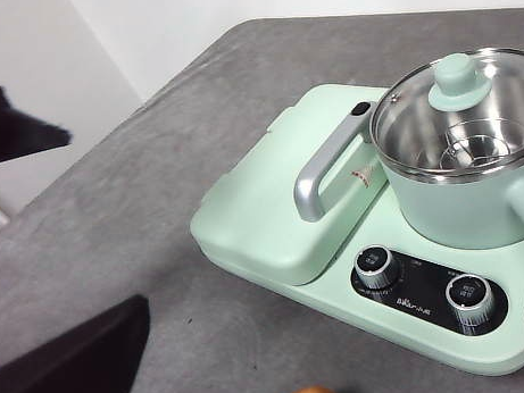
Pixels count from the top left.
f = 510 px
Q: For the long side handle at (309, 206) to end up at the lid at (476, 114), does it shift right or left?
A: right
Q: Toward the long side handle: must the pot at (468, 134) shift left or right in the frame?
A: left
Q: which way does the long side handle move in the image to get to the lid, up or down?
A: up
Q: If the gripper moves 17 cm forward, will its fingertips undershoot the long side handle? Yes or no?
A: Yes
Q: Up or down in the image: which way must the pot at (468, 134) move to reach the long side handle?
A: down
